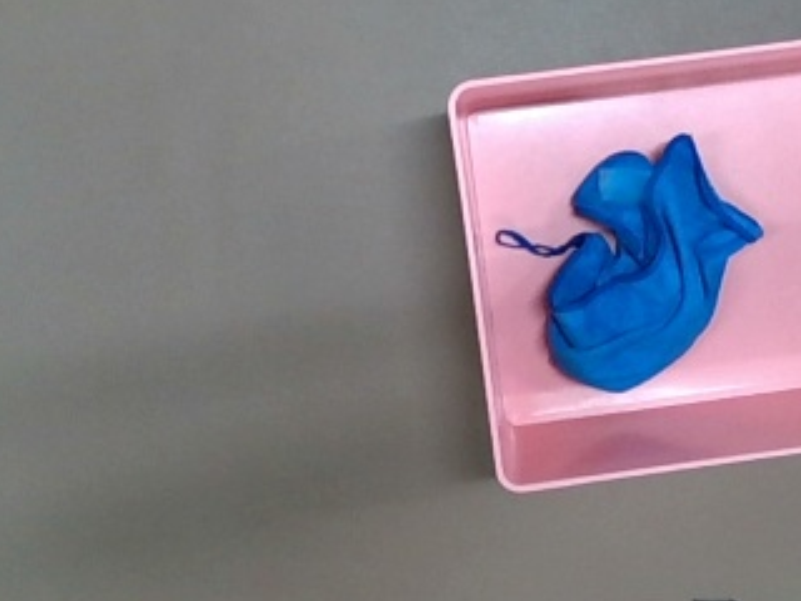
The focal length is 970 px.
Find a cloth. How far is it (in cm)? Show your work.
Pixel: (639, 279)
Edge pixels: (547, 325), (728, 200)
Apparent size = √((728 - 547)² + (325 - 200)²) = 220 px
True size ≈ 14.5 cm
Depth = focal length × true size / apparent size = 970 × 14.5 / 220 = 63.9 cm
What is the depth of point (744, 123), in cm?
64.9
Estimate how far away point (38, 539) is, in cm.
68.4
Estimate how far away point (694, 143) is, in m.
0.647
